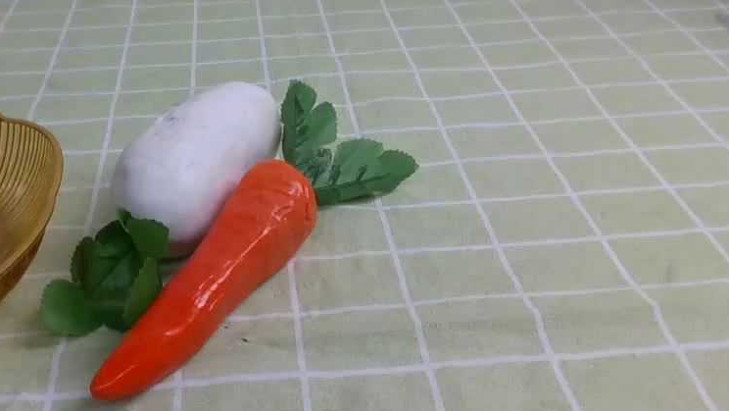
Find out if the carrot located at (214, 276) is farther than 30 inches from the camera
No.

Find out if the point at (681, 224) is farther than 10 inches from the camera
Yes.

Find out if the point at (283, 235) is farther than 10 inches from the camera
Yes.

